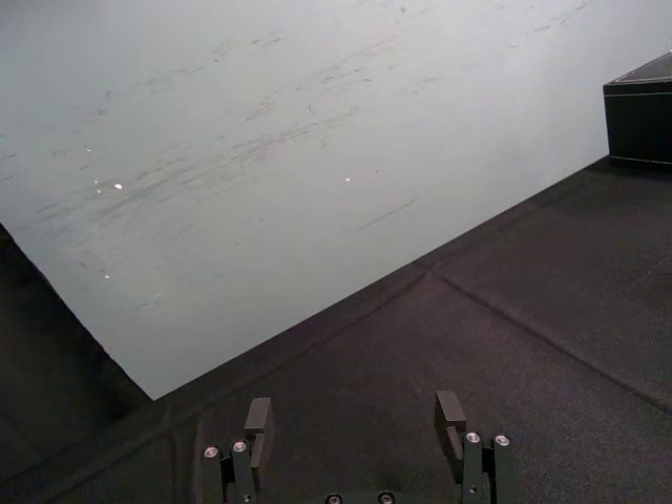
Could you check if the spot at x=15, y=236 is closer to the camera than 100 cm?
yes
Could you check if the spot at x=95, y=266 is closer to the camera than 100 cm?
yes
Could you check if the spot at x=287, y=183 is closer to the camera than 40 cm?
no
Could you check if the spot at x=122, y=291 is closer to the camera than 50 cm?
no
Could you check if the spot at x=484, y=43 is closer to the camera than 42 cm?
no
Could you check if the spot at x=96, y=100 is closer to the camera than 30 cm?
no
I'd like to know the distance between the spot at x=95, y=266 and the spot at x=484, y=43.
roughly 69.9 cm
